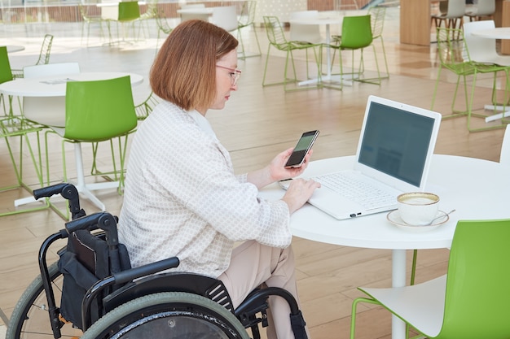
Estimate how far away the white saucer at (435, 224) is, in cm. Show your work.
Opposite edges: (386, 217), (449, 219)
Physical span ≈ 15.4 cm
Apparent span = √((449 - 386)² + (219 - 217)²) = 63 px
Focal length ≈ 740 px
Distance from the camera = focal length × physical span / apparent span = 740 × 15.4 / 63 = 180.9 cm
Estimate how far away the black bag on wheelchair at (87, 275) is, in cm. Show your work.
Opposite edges: (80, 230), (80, 329)
Physical span ≈ 25.2 cm
Apparent span = 329 - 230 = 99 px
Distance from the camera = focal length × physical span / apparent span = 740 × 25.2 / 99 = 188.4 cm
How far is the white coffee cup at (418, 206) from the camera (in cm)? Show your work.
Opposite edges: (397, 208), (438, 208)
Physical span ≈ 9.8 cm
Apparent span = 438 - 397 = 41 px
Distance from the camera = focal length × physical span / apparent span = 740 × 9.8 / 41 = 176.9 cm
